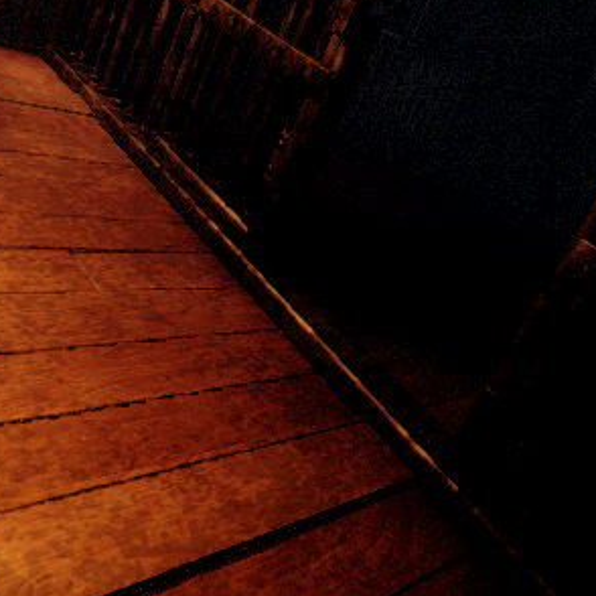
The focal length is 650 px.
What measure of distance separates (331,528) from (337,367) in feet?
1.93

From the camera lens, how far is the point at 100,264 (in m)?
2.30

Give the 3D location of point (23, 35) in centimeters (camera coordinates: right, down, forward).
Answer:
(-156, -154, 384)

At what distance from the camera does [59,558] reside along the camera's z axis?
136cm

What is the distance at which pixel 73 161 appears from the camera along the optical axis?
290cm

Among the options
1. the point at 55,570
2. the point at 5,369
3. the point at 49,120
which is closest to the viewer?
the point at 55,570

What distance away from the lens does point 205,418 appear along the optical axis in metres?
1.86

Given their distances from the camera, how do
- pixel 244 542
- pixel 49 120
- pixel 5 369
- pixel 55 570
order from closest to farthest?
pixel 55 570 → pixel 244 542 → pixel 5 369 → pixel 49 120

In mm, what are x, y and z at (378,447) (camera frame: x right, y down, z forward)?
(253, 431, 1991)

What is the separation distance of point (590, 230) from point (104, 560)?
129cm

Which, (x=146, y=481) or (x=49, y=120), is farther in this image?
(x=49, y=120)

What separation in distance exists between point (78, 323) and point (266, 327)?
631 millimetres

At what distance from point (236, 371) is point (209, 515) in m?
0.58

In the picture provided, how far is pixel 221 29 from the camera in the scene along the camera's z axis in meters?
2.65

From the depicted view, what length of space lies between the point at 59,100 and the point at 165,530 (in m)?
2.60

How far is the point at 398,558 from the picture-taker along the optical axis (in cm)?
168

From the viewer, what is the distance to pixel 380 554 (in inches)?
66.0

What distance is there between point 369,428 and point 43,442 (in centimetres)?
91

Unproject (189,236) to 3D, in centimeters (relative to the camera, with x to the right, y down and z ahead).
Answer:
(-42, -27, 272)

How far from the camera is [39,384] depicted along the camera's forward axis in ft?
5.72

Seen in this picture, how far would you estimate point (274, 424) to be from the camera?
194cm

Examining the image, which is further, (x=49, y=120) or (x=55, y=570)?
(x=49, y=120)

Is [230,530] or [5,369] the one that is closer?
[230,530]
